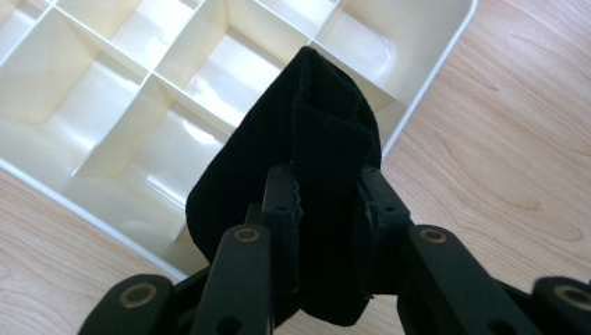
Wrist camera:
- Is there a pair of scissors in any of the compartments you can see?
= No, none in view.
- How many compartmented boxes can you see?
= You can see one compartmented box.
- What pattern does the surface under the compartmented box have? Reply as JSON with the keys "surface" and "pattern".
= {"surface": "table", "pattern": "wood grain"}
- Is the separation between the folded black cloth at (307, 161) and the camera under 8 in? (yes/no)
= yes
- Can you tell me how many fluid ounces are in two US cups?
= There are 16 US fluid ounces in two US cups.
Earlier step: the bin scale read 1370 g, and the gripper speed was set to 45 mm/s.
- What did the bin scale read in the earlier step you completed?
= The bin scale read 1370 g.
